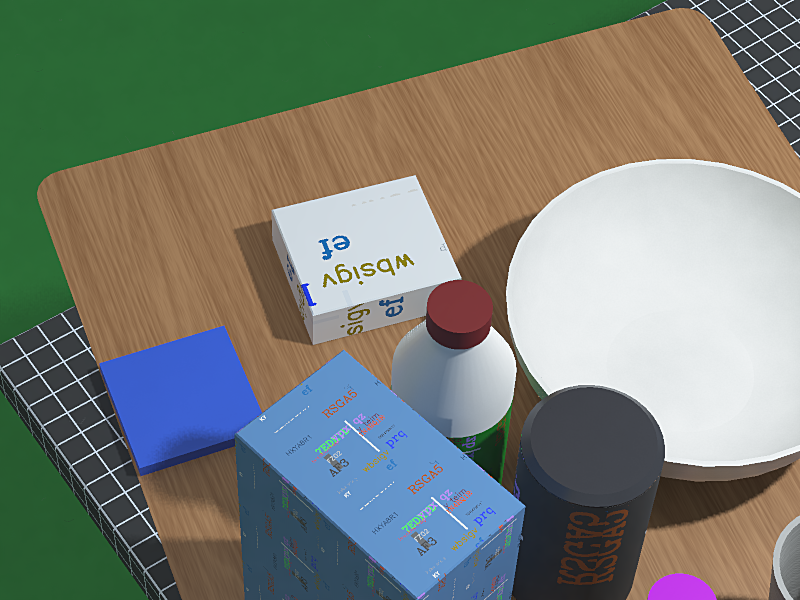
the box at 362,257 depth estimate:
43.3 in
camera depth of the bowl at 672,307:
44.0 in
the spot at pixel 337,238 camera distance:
43.6 in
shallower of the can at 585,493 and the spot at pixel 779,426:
the can at 585,493
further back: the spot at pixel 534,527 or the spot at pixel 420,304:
the spot at pixel 420,304
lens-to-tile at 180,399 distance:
42.0 in
